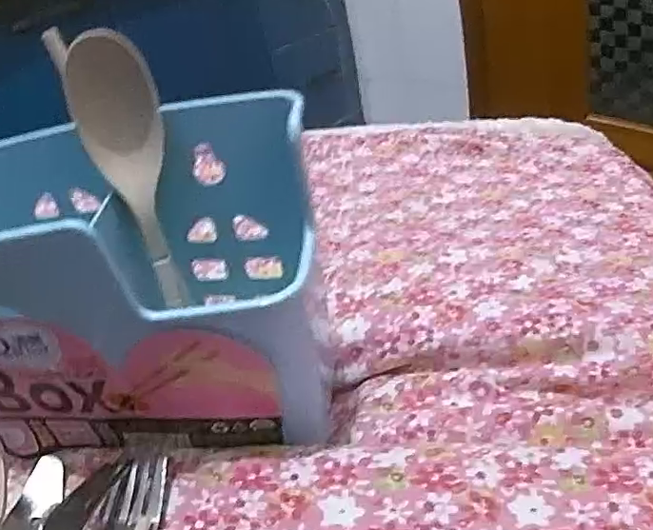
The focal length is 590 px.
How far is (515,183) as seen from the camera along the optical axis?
0.356 metres

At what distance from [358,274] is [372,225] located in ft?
0.155

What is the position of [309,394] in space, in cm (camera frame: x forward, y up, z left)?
(19.9, -4.5, 0.6)

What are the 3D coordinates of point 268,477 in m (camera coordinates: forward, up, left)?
(0.186, -0.071, 0.019)

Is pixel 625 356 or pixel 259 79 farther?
pixel 259 79

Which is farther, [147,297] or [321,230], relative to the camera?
[321,230]

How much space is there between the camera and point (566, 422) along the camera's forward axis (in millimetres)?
197

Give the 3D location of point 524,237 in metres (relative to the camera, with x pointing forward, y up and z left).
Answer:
(0.300, 0.019, -0.104)

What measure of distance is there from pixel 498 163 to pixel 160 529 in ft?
1.021

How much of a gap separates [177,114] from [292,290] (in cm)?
7.4

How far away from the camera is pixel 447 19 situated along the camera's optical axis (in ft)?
4.422

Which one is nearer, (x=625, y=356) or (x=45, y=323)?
(x=45, y=323)

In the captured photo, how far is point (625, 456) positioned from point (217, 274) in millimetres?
167

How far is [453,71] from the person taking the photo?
1.418 m

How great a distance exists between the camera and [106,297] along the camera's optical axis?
15.6 centimetres

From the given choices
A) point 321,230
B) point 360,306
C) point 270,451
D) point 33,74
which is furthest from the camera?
point 33,74

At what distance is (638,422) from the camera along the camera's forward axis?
0.189 metres

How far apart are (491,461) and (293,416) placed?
7.2 cm

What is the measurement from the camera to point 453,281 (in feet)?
0.877

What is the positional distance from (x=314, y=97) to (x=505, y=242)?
1114 mm

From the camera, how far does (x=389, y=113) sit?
5.108ft

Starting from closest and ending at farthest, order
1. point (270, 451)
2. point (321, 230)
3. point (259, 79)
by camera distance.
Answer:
point (270, 451), point (321, 230), point (259, 79)

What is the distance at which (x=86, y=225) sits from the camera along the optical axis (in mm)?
141
